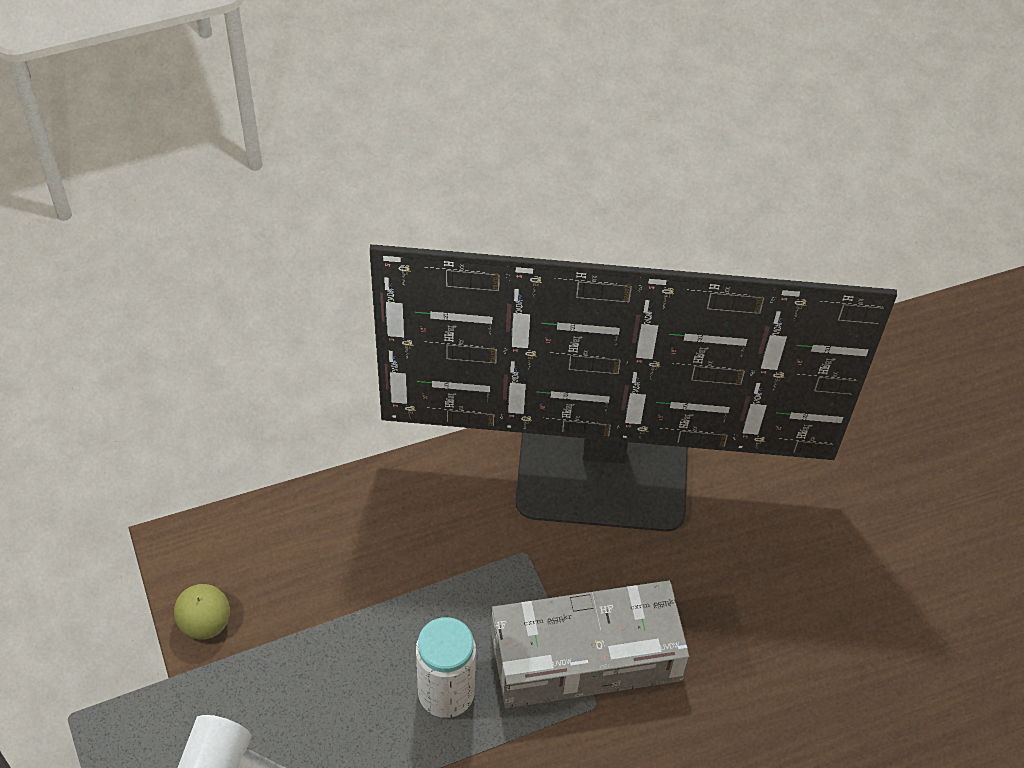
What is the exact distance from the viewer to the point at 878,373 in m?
2.281

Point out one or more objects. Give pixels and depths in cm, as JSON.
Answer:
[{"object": "box", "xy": [588, 644], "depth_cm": 196.9}]

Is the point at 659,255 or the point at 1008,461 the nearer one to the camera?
the point at 1008,461

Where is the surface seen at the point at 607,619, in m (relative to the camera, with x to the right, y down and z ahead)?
(0.114, 0.281, 1.988)

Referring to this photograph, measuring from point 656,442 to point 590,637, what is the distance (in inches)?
10.99

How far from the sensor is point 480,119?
3.375 metres

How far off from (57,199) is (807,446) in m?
1.682

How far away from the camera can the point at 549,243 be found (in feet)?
10.527

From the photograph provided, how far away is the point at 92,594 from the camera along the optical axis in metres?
2.779

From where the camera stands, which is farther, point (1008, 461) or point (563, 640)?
point (1008, 461)

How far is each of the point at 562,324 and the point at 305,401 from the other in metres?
1.174

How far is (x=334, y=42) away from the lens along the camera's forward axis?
11.416ft

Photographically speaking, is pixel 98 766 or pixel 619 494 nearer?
pixel 98 766

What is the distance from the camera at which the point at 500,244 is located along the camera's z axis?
3.204 m

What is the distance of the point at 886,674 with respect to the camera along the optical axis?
204.0 centimetres

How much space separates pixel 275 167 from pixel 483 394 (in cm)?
138.7

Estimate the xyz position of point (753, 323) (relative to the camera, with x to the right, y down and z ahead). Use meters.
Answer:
(0.272, -0.068, 1.876)

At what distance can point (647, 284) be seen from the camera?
6.011 ft
